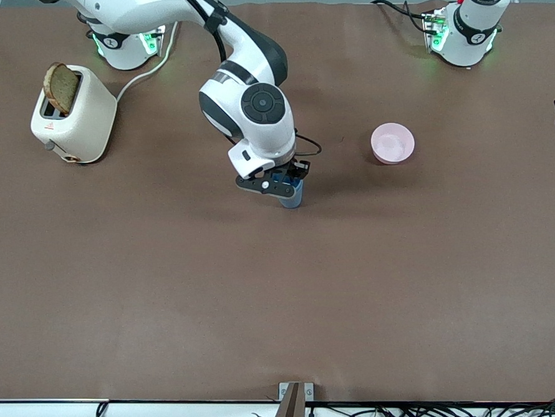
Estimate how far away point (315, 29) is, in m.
1.331
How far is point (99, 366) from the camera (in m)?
0.994
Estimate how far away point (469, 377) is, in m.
0.968
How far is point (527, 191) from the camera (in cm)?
113.1
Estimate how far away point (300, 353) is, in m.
0.993
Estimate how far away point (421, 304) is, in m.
1.030
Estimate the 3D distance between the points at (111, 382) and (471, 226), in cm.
98.7
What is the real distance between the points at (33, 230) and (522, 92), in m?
1.462
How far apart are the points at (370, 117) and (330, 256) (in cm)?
43.5
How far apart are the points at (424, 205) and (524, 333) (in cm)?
38.8
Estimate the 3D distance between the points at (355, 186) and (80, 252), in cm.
76.4
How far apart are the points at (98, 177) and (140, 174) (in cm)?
12.1
